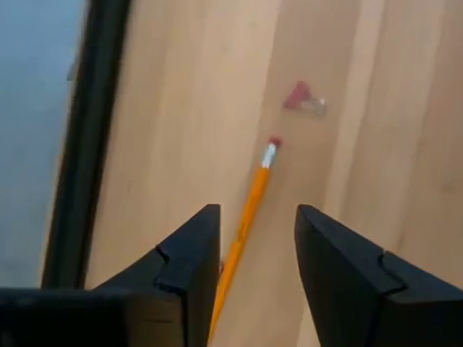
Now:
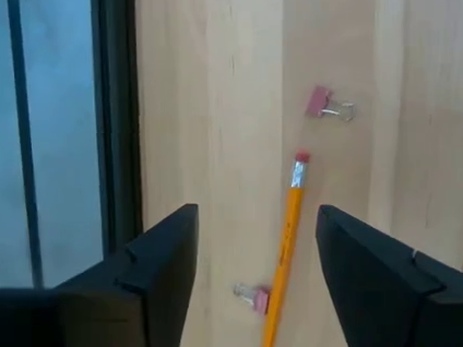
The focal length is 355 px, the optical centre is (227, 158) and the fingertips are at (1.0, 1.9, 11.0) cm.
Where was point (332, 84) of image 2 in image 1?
[312, 81]
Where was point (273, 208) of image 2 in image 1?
[239, 186]
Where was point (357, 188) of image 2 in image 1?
[317, 177]
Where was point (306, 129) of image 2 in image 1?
[282, 118]
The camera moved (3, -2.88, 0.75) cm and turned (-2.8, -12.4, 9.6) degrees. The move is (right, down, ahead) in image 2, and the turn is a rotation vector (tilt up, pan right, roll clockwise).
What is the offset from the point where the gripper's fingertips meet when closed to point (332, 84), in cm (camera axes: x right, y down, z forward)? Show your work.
Match in image 1: (312, 81)
Lens distortion: small
With the camera's turn undone = (312, 81) rotated by (2.8, 12.4, -9.6) degrees = (383, 35)
Shift in x = 383 - 332 = 51 px
Pixels from centre = 383 - 227 = 156 px
Depth = (focal length * move right - pixels from centre * move ahead) / shift = (355 * 3 - 156 * 0.75) / 51 = (1065 - 117) / 51 = 948 / 51 = 18.6 cm
Right of the camera = (x - centre x) * depth / focal length = (332 - 227) * 18.6 / 355 = 5.5 cm
Down from the camera = (y - centre y) * depth / focal length = (84 - 158) * 18.6 / 355 = -3.9 cm
From the fingertips = (right, down, depth) - fingertips = (5.5, -3.9, 18.6) - (1.0, 1.9, 11.0) = (4.5, -5.8, 7.6) cm
Between the fingers? no
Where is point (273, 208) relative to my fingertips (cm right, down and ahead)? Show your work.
Match in image 1: (239, 186)
Lens distortion: small
With the camera's turn undone = (239, 186) rotated by (2.8, 12.4, -9.6) degrees = (320, 160)
Shift in y = 160 - 208 = -48 px
Pixels from centre = 160 - 158 = 2 px
Depth = (focal length * move down - pixels from centre * move ahead) / shift = (355 * (-2.88) - 2 * 0.75) / (-48) = (-1022.4 - 1.5) / (-48) = -1023.9 / (-48) = 21.3 cm
Right of the camera = (x - centre x) * depth / focal length = (273 - 227) * 21.3 / 355 = 2.8 cm
Down from the camera = (y - centre y) * depth / focal length = (208 - 158) * 21.3 / 355 = 3.0 cm
From the fingertips = (right, down, depth) - fingertips = (2.8, 3.0, 21.3) - (1.0, 1.9, 11.0) = (1.8, 1.1, 10.3) cm
Between the fingers? no
